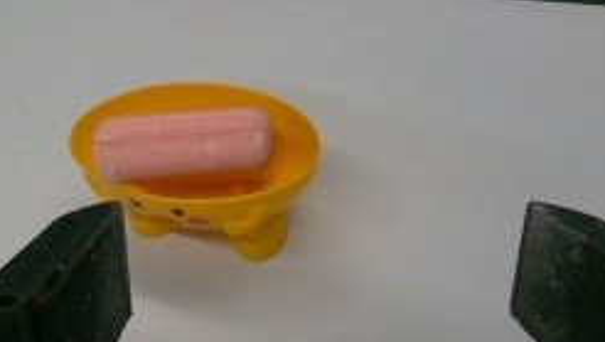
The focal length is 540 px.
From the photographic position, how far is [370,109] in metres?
0.330

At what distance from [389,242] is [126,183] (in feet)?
0.418

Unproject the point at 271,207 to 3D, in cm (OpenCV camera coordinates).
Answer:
(-1.3, 1.6, 23.1)

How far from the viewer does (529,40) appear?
0.357 metres

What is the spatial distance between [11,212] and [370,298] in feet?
0.708

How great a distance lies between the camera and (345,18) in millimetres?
399

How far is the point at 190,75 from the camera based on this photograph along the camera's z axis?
37.5 cm

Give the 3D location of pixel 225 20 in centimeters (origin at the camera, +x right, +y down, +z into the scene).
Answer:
(-6.0, -11.4, 41.8)

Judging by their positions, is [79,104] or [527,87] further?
[79,104]

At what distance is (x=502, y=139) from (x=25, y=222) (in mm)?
274

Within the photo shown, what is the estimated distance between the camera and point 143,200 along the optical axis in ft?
0.753

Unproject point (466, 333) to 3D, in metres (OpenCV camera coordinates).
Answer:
(0.070, 0.070, 0.228)

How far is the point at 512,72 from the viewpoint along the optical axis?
13.31 inches

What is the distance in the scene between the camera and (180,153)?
0.223 meters

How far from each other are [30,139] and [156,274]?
0.155 meters

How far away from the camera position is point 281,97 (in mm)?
348

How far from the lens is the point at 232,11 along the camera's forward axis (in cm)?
42.5

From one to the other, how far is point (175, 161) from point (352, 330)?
0.352 feet

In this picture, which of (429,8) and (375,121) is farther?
(429,8)

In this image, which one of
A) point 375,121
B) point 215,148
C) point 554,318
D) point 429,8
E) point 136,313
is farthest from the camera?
point 429,8

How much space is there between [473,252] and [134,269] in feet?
0.555

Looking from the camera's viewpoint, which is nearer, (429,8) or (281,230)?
(281,230)

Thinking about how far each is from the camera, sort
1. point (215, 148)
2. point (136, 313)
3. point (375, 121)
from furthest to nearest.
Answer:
point (375, 121), point (136, 313), point (215, 148)
